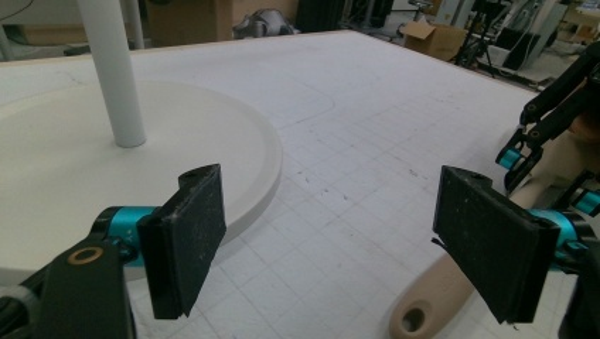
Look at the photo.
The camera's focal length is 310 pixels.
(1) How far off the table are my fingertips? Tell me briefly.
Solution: To bring its tips level with the table, the hand must descend 6.6 centimetres.
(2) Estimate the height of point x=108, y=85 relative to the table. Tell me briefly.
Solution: Relative to the table, the height of point x=108, y=85 is 5.5 centimetres.
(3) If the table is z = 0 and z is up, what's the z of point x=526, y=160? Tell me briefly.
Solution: Measured up from the table, point x=526, y=160 is at 3.2 centimetres.
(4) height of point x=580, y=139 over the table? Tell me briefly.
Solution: Relative to the table, the height of point x=580, y=139 is 4.4 centimetres.
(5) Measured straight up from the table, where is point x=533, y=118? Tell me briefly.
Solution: Relative to the table, the height of point x=533, y=118 is 5.5 centimetres.
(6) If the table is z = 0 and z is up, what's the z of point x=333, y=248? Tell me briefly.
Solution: Relative to the table, the height of point x=333, y=248 is 0.0 centimetres.
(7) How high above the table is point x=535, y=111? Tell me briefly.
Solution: Point x=535, y=111 is 6.0 centimetres above the table.
